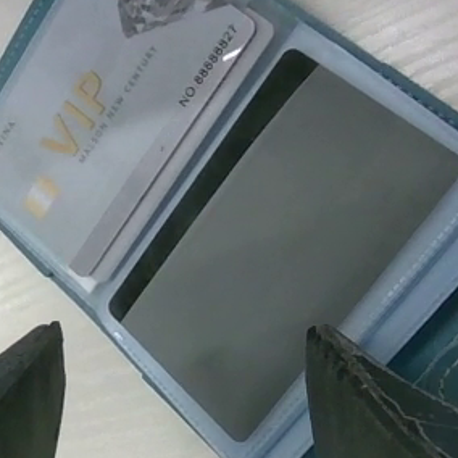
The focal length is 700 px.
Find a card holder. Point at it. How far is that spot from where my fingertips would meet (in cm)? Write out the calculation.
Where the fingertips would meet: at (182, 337), depth ≈ 15.0 cm
Card holder: at (129, 247), depth ≈ 19.1 cm
Ahead = object depth - fingertip depth = 19.1 - 15.0 = 4.1 cm
Right of the fingertips ≈ -1.5 cm
Down from the fingertips ≈ -2.0 cm
Total distance = sqrt(ahead^2 + right^2 + down^2) = sqrt(4.1^2 + (-1.5)^2 + (-2.0)^2) = 4.8 cm
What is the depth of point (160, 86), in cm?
18.8
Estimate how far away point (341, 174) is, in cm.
16.6
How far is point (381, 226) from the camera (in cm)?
16.1
